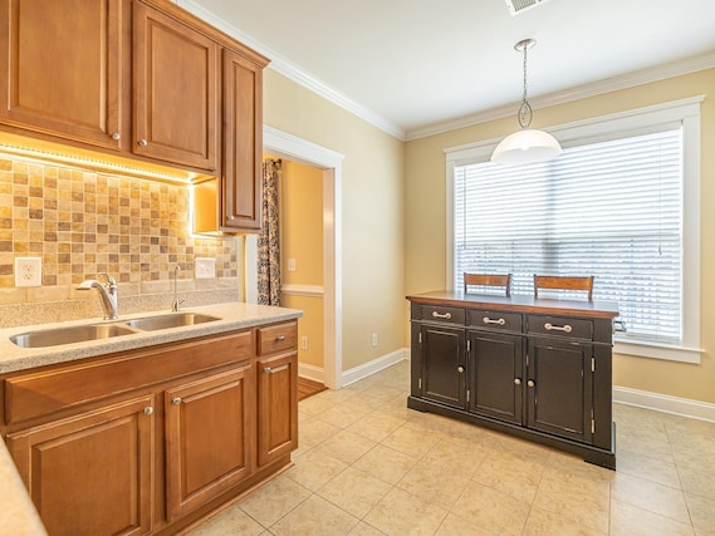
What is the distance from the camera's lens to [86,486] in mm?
1252

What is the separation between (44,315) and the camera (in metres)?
1.63

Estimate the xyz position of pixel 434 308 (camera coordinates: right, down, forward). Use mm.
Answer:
(575, 302, 2718)

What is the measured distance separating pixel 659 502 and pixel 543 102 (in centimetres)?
314

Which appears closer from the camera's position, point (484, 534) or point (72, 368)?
point (72, 368)

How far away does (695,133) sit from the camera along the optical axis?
8.98ft

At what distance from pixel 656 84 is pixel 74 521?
4.40 m

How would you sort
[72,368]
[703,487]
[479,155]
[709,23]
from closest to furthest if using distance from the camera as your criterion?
[72,368] < [703,487] < [709,23] < [479,155]

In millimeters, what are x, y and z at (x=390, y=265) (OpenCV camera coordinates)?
(368, -28, 4083)

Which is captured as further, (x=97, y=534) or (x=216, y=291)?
(x=216, y=291)

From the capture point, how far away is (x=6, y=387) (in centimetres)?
108

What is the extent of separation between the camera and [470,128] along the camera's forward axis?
384cm

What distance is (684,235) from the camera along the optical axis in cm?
278

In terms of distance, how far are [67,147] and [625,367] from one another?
4.00 meters

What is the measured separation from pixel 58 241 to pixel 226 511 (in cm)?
151

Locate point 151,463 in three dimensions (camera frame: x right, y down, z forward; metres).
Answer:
(-0.82, 0.78, 1.42)

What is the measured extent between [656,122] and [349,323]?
3021 millimetres

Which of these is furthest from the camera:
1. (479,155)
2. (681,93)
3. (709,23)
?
(479,155)

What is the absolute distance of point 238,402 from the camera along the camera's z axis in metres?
1.74

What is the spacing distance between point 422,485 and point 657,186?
114 inches

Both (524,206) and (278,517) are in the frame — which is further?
(524,206)

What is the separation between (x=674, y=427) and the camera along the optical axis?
8.55 ft

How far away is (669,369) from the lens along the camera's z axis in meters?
2.85
